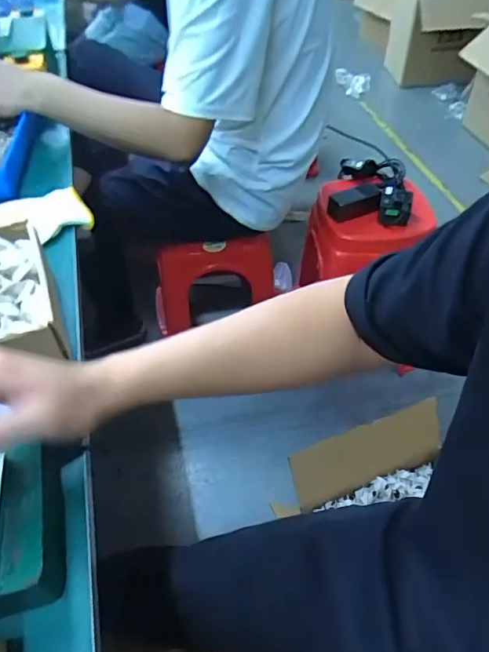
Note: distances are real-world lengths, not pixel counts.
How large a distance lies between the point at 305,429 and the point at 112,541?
1.812ft

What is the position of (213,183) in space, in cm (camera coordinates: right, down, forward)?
(-5.9, -27.2, 102.0)

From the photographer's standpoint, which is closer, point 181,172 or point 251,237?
point 181,172

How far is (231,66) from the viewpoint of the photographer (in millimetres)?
825

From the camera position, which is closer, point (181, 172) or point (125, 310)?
point (181, 172)

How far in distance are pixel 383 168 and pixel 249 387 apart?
1.011 m

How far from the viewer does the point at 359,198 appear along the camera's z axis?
114.9 centimetres

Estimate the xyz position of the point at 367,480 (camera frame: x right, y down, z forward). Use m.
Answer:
(0.296, 0.376, 1.032)

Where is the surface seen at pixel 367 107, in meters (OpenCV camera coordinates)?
(0.631, -1.047, 2.554)

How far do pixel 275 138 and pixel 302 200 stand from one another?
127.2 cm

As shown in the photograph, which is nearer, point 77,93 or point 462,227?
point 462,227

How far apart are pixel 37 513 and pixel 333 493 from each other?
2.628ft

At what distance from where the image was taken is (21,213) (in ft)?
2.311

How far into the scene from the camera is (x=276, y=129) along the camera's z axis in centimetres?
96.6

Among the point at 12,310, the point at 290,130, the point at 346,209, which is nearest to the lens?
the point at 12,310

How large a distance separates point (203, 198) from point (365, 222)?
391 mm

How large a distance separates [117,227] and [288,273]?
2.161ft

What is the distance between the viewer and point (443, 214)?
1.922 metres

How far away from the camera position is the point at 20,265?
1.686ft

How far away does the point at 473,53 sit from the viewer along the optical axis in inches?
81.36

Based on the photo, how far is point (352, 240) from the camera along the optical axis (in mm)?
1139

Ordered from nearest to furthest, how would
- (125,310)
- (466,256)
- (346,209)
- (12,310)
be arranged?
(466,256), (12,310), (346,209), (125,310)

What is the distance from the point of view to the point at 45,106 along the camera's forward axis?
82.3 centimetres
